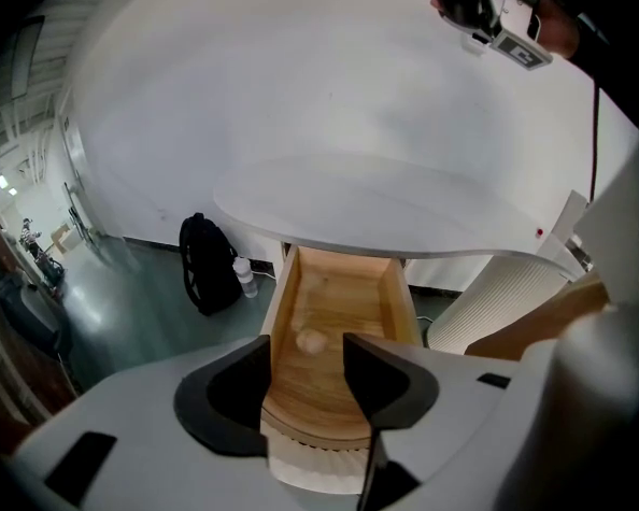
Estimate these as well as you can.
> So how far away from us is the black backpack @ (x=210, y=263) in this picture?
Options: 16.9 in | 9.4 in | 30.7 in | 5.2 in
30.7 in
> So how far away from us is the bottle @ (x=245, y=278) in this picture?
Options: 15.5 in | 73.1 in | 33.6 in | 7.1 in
33.6 in
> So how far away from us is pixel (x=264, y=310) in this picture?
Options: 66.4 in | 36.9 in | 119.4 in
36.9 in
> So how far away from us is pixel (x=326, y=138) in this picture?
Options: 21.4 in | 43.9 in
21.4 in
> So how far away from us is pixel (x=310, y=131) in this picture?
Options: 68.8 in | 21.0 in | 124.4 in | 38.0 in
21.0 in
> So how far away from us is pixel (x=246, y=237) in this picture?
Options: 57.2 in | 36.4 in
36.4 in
